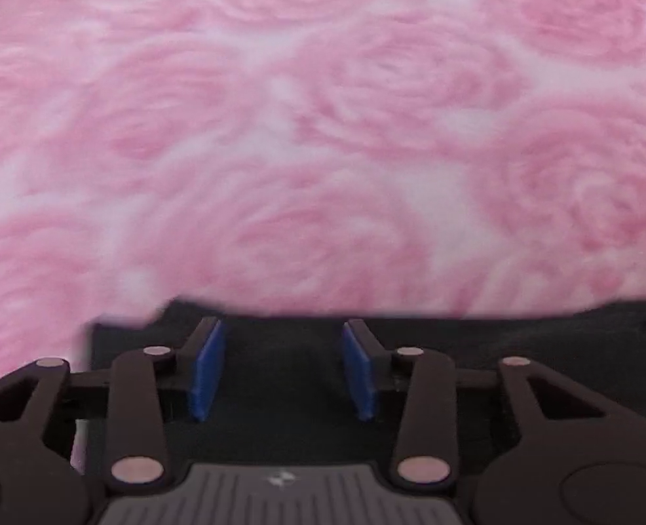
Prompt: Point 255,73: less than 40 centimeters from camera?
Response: Yes

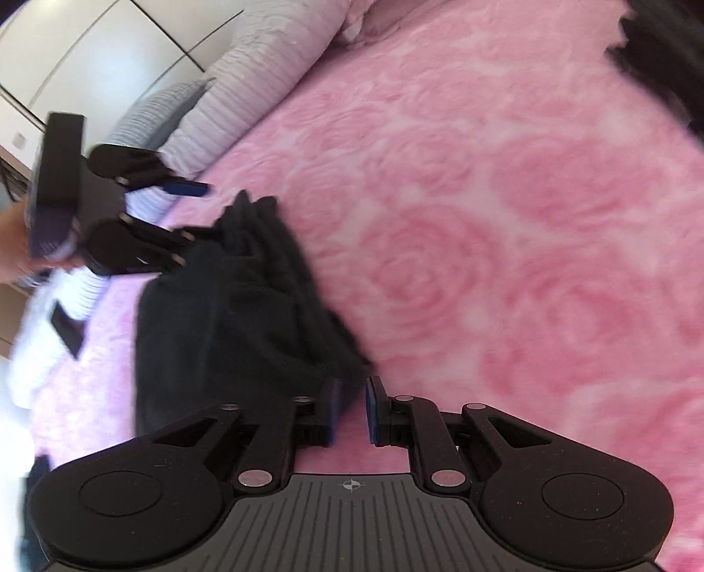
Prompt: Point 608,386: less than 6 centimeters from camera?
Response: No

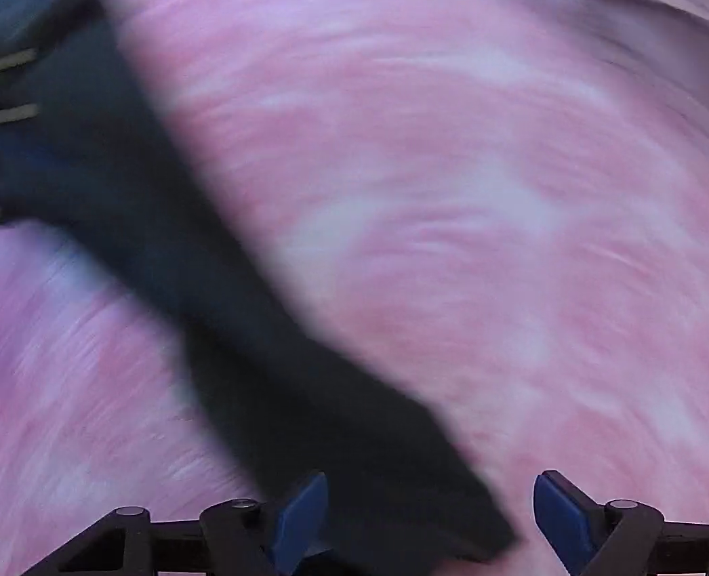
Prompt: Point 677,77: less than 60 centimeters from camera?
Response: Yes

